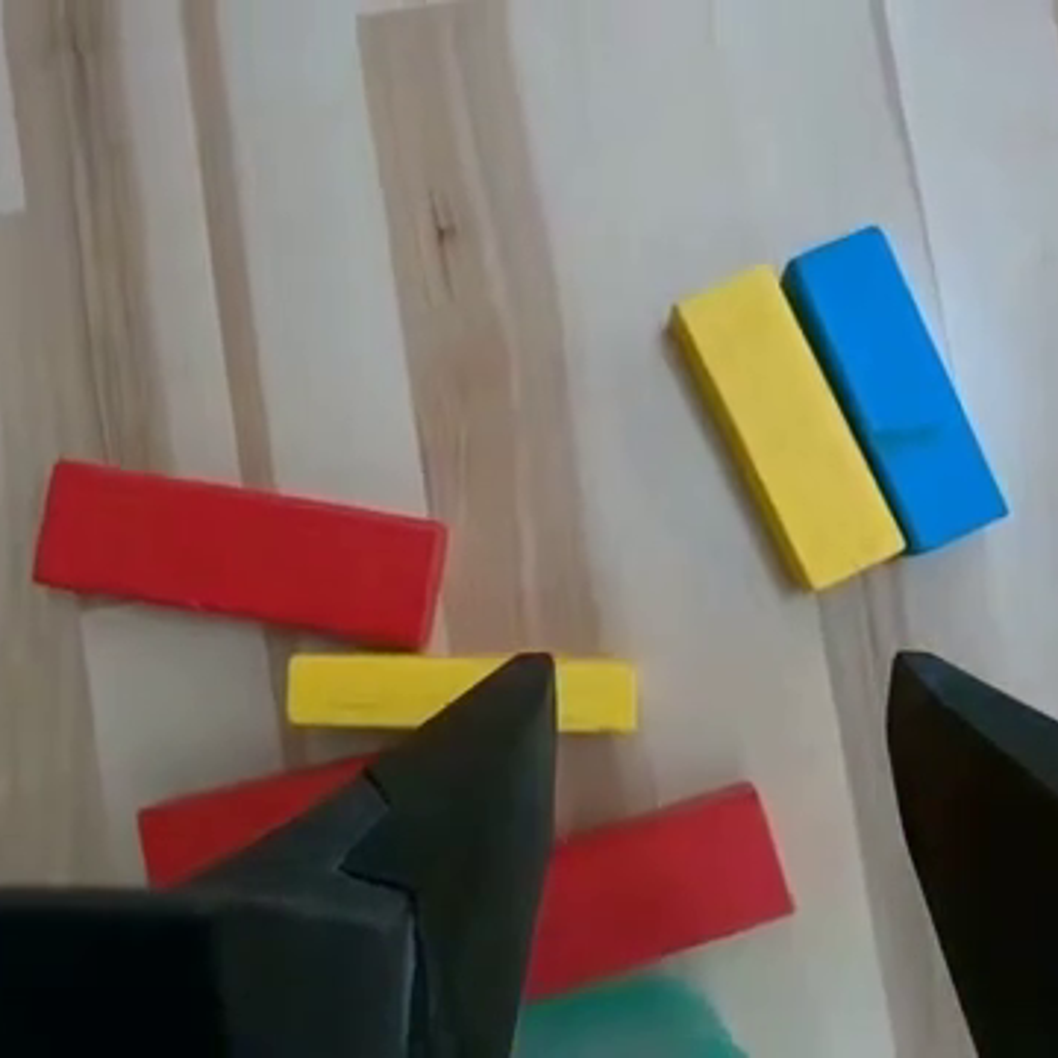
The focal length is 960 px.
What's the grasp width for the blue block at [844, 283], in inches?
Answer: 1
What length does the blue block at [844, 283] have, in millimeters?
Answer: 74
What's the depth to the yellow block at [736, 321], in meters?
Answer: 0.22
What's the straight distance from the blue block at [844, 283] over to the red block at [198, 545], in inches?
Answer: 6
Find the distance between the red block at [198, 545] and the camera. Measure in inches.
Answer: 8
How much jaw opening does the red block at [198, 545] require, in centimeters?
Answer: 3
